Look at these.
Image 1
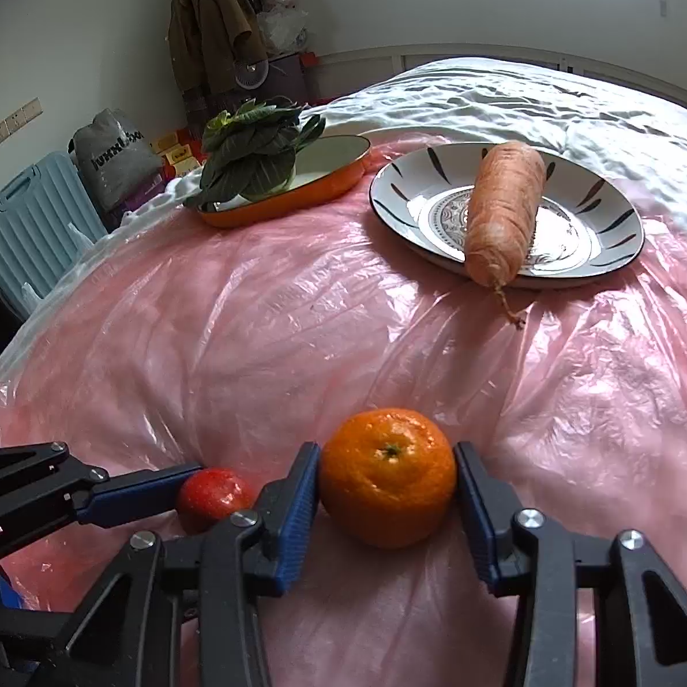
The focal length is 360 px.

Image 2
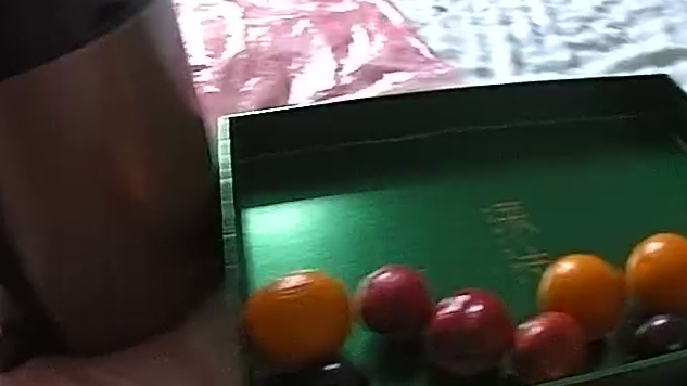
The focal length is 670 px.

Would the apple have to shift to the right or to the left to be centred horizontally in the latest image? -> left
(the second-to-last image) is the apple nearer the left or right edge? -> left
